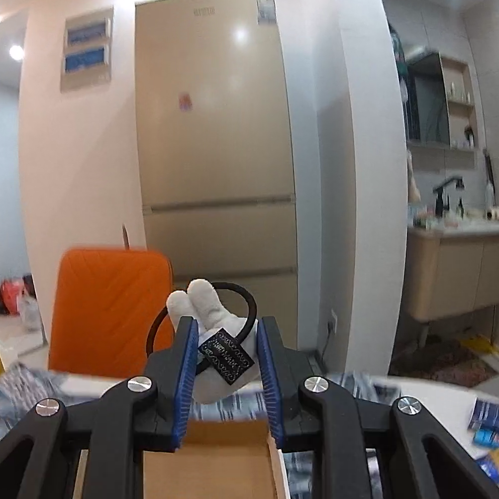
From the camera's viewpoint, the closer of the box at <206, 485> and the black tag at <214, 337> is the black tag.
